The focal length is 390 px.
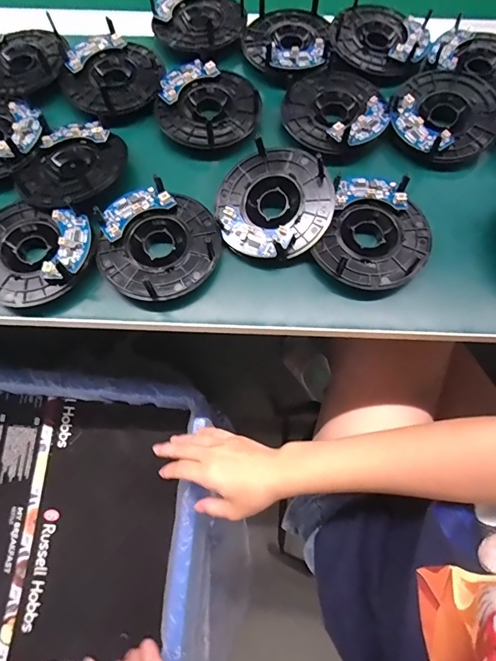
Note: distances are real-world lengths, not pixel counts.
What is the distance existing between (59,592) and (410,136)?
0.626 metres

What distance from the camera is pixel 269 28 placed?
1.363 feet

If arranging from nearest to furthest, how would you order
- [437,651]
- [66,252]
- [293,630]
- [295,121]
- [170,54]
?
[437,651] → [66,252] → [295,121] → [170,54] → [293,630]

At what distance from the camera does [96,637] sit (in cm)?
44.8

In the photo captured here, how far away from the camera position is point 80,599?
1.497 feet

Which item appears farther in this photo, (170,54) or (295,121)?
(170,54)

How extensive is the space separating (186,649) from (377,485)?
0.252 meters

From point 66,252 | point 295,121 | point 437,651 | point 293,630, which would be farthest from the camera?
point 293,630

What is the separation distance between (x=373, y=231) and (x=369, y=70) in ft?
0.612

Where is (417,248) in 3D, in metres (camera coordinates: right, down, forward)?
(0.142, -0.068, 0.326)

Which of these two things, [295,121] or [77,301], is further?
[295,121]

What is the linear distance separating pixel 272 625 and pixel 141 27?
3.459 feet

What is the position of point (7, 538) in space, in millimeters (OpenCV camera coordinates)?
(-291, 251, 470)

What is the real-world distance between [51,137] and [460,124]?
1.278 ft

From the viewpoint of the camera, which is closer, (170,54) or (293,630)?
(170,54)

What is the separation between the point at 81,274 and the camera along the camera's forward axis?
32.3 centimetres

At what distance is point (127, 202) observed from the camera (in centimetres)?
33.1

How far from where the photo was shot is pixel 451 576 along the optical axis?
282 millimetres

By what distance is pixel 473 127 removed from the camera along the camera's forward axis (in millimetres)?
366

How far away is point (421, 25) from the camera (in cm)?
40.6

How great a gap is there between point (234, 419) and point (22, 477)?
0.614 meters

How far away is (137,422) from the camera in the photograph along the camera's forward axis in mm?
501

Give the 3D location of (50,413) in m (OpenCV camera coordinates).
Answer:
(-0.254, 0.106, 0.499)
